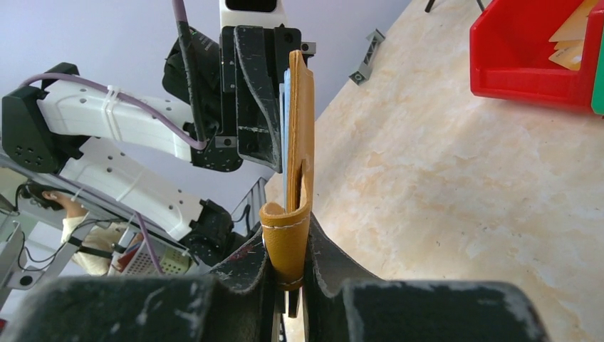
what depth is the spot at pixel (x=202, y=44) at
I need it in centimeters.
I'd say 30.0 centimeters.
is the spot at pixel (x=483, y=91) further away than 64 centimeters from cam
no
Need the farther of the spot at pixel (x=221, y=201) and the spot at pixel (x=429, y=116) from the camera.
The spot at pixel (x=221, y=201), it's more distant.
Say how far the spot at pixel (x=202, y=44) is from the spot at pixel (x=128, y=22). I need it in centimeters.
Roughly 48.0 centimeters.
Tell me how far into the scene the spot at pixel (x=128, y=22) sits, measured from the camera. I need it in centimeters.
Close to 64.6 centimeters.
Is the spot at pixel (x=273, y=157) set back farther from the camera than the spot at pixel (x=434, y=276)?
no
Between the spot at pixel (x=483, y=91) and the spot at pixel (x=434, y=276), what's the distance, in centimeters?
About 19.0 centimeters apart.
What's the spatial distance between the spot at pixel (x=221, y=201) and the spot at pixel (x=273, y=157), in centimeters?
Straight line: 69.0 centimeters.
